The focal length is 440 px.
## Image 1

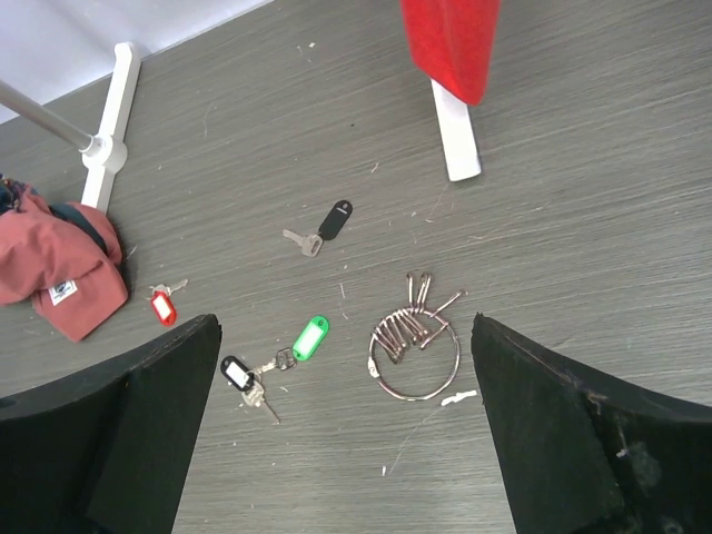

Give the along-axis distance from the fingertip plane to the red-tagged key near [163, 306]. 22 cm.
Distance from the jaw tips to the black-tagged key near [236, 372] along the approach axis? 13 cm.
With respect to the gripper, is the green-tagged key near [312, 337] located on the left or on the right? Left.
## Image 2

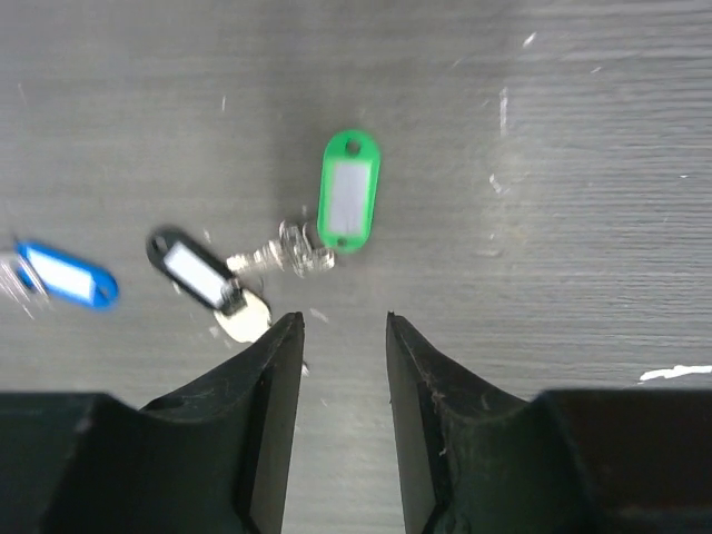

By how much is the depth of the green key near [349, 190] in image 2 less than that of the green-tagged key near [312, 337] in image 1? 26 cm.
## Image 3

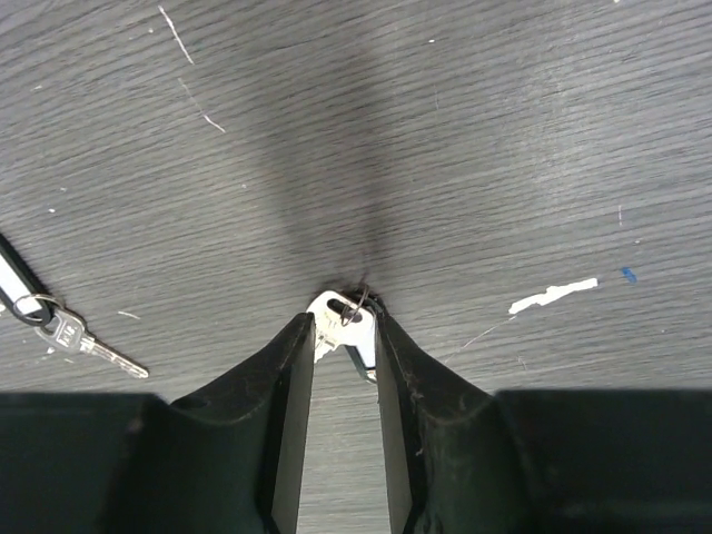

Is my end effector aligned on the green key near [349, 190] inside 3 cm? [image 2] Yes.
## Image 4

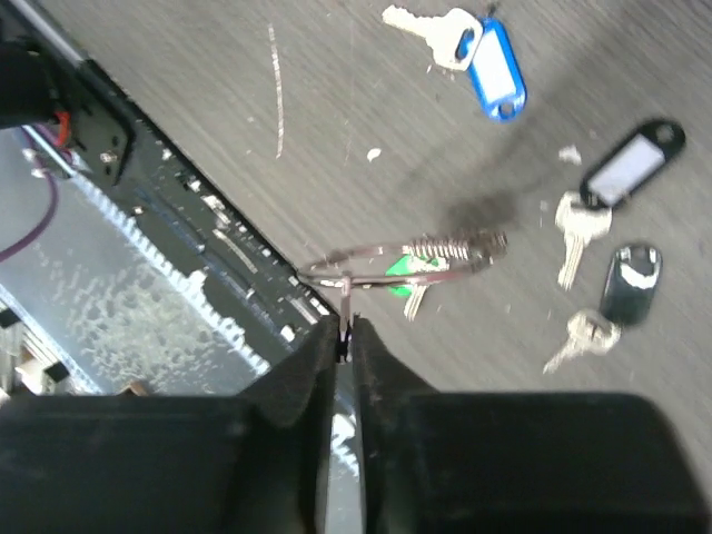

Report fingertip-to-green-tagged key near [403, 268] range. 14 cm.
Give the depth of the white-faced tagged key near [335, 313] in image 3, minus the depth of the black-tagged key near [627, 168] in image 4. -3 cm.
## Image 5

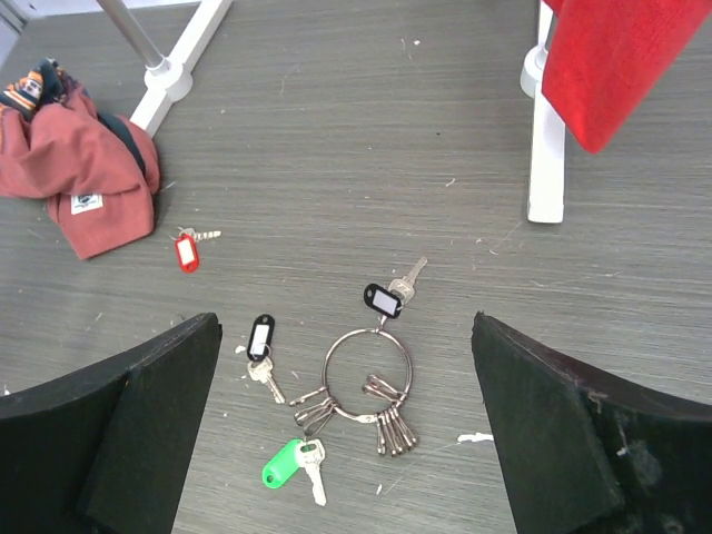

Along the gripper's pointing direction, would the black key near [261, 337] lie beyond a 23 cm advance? No.
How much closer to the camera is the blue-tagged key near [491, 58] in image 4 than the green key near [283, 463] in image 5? 17 cm.
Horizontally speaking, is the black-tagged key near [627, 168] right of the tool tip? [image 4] Yes.
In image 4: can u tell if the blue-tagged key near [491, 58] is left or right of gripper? Right.
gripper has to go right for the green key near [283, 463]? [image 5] No.
